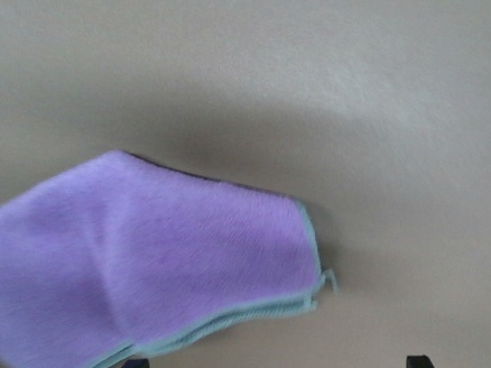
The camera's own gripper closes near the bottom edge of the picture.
### In this picture, how far from the camera is the towel at (128, 256)? [cm] Round it.
26

### What horizontal-and-vertical displacement aligns the gripper with the towel at (128, 256)? [cm] Round it.
10 left and 2 up

